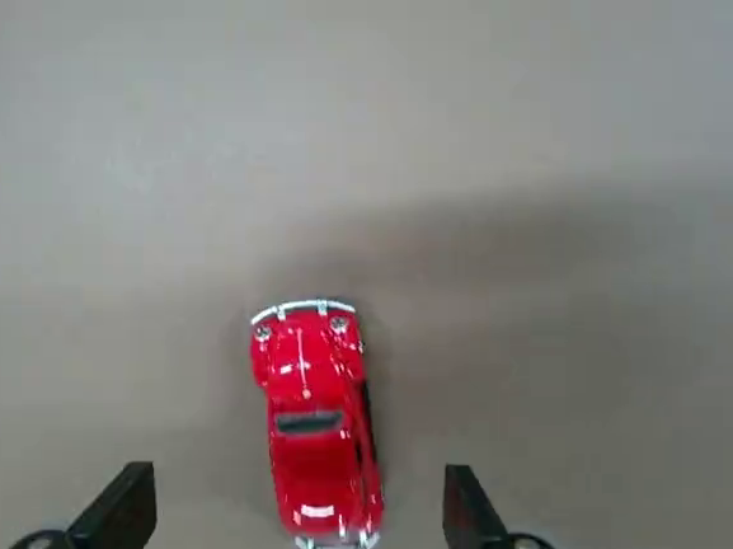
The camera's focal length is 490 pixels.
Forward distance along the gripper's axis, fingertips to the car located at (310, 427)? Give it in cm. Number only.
3.1
